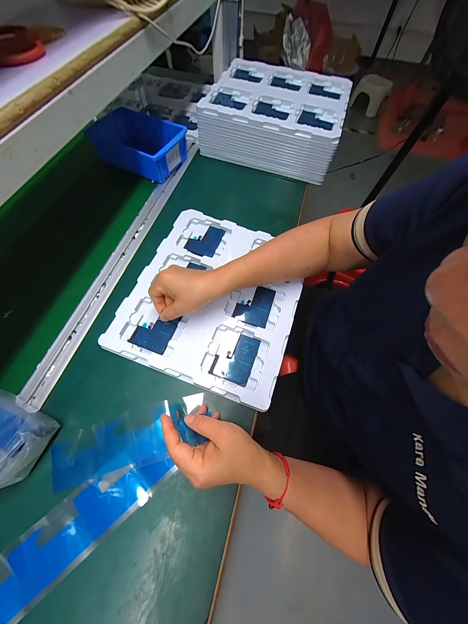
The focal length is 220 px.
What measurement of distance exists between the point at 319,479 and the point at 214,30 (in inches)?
39.42

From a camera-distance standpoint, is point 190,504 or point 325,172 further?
point 325,172

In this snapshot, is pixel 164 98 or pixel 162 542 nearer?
pixel 162 542

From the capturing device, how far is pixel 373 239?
287 millimetres

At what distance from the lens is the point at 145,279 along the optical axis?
0.40 meters

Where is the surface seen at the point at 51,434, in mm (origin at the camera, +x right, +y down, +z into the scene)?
(-239, 161, 291)

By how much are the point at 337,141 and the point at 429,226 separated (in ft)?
1.23

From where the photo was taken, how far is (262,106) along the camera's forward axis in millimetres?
504

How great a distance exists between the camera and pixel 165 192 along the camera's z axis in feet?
1.73

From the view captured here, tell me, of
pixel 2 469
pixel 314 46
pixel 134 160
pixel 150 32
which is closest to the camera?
pixel 2 469

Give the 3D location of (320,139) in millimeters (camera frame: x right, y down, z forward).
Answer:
(179, -358, 461)

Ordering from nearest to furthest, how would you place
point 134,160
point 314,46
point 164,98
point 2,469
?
1. point 2,469
2. point 134,160
3. point 164,98
4. point 314,46

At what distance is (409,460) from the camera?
212 mm

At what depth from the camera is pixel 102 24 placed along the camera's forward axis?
1.271 ft

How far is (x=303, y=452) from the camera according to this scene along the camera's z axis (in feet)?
1.47

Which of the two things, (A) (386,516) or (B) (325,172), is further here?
(B) (325,172)

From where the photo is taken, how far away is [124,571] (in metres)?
0.25

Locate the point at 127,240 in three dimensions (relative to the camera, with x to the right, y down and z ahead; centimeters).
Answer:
(-22.0, -14.6, 45.6)

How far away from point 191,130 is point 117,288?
48.4cm

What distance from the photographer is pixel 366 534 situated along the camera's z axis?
28.2 cm

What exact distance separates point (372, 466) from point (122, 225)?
0.69 metres

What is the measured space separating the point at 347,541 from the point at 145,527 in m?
0.25

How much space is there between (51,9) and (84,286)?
49.8 cm
